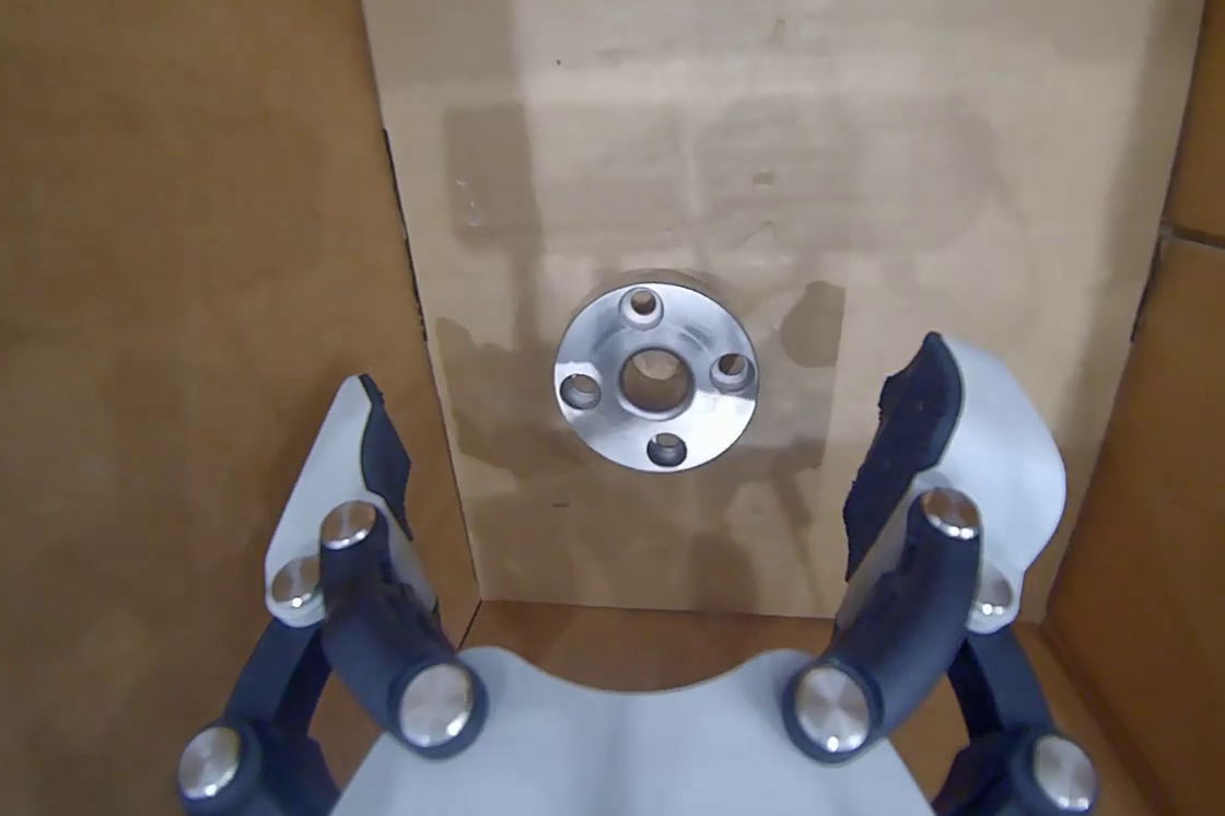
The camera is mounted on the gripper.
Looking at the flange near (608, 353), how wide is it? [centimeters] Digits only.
5.7
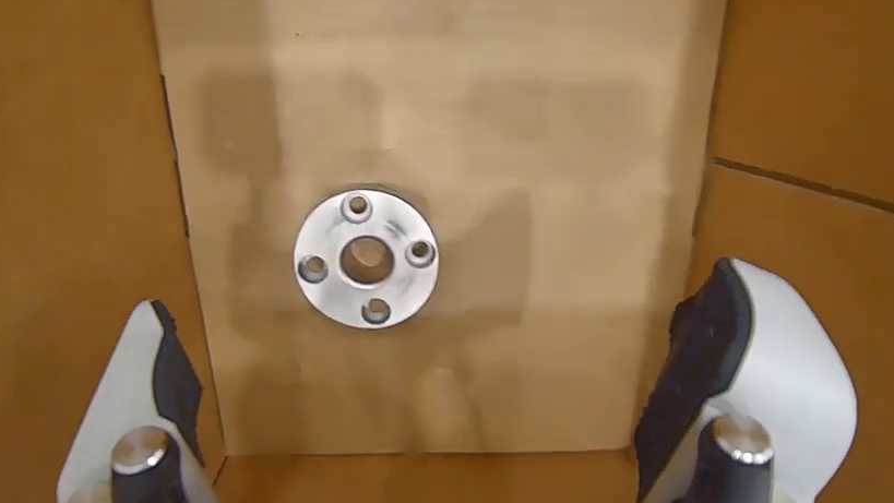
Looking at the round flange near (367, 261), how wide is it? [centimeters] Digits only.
5.6
